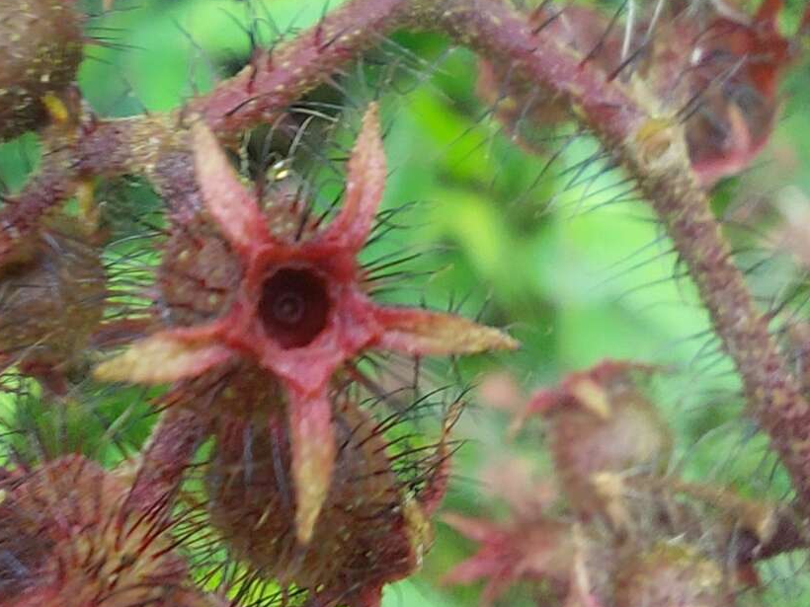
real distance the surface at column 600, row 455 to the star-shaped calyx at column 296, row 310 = 6.0 cm
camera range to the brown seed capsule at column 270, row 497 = 10.2 cm
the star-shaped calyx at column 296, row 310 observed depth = 9.8 cm
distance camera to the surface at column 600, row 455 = 14.9 cm
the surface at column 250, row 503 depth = 10.2 cm
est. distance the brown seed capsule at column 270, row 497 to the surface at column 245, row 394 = 0.8 cm
